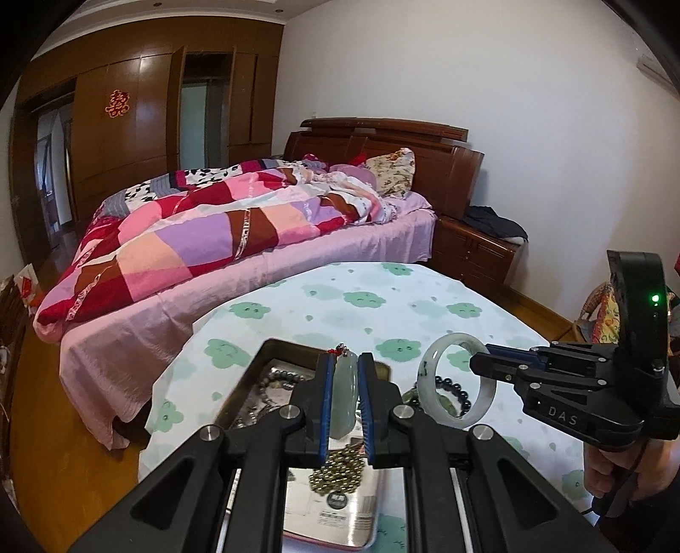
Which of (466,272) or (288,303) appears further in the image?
(466,272)

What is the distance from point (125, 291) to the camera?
54.9 centimetres

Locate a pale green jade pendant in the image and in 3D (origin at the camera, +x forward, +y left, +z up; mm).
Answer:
(345, 394), at (114, -1, -46)

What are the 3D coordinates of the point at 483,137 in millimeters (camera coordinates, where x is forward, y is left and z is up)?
(1336, -945, 1042)

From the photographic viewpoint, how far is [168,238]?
67.0cm

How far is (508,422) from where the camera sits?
0.806ft

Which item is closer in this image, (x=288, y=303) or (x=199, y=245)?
(x=288, y=303)

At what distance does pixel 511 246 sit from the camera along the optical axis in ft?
4.029

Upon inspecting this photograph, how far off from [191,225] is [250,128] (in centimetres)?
275.1

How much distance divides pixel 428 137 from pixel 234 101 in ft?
7.657

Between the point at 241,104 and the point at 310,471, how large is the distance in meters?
3.477

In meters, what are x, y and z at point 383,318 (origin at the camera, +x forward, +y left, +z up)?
(0.403, -0.064, -0.040)

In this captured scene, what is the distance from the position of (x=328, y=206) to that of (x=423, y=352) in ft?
3.131

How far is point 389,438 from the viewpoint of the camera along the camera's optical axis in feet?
0.226

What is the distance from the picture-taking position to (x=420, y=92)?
149.9 cm

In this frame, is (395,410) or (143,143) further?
(143,143)

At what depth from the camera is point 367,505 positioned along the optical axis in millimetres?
172

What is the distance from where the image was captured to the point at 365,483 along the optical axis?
193mm
